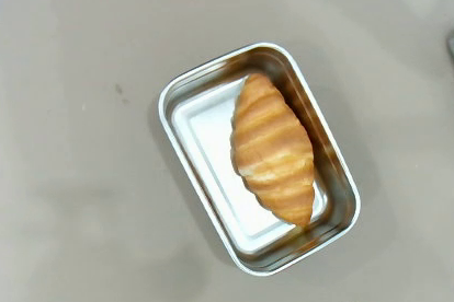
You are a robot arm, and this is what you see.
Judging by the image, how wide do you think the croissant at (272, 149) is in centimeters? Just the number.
6.8
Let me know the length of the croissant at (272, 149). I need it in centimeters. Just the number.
12.4
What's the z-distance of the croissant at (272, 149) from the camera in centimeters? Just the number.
33.9
